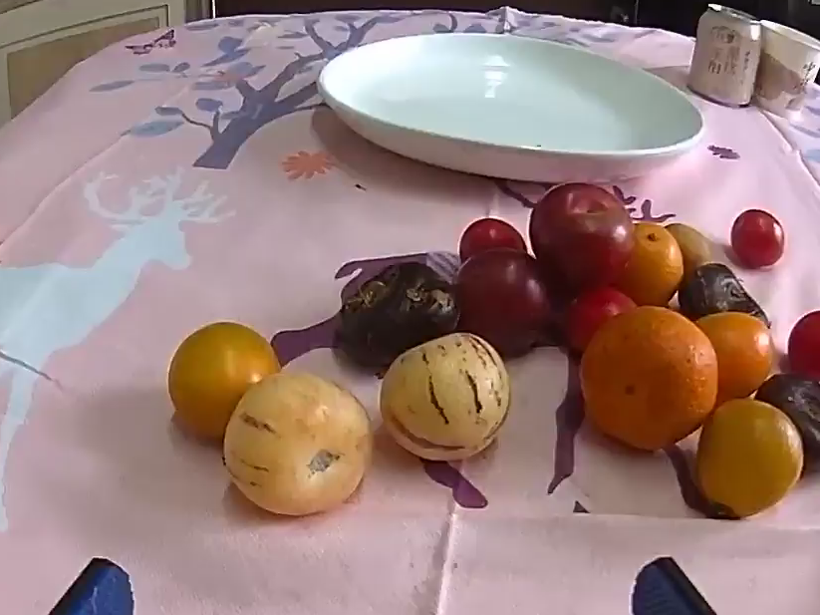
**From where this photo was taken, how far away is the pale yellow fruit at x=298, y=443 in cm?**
16.1 centimeters.

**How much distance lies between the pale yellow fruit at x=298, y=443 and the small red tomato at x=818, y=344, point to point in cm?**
21.1 centimeters.

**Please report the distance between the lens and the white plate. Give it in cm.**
39.2 centimeters.

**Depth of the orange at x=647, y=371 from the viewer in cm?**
17.4 centimeters.

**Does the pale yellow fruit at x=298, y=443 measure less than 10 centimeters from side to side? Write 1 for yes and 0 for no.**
1

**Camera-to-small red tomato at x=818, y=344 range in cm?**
20.7 centimeters.

